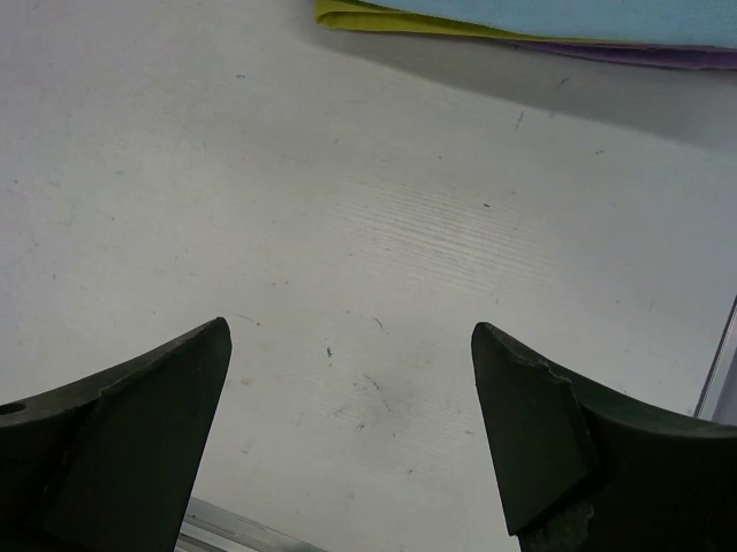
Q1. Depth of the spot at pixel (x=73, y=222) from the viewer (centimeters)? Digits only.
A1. 38

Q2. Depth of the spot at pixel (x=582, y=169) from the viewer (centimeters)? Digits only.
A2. 34

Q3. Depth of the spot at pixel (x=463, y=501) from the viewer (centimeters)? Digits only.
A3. 35

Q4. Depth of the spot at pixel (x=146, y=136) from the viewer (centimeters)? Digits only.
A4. 37

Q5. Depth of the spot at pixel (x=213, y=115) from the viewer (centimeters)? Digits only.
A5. 37

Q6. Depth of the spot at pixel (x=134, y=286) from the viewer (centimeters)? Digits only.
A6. 38

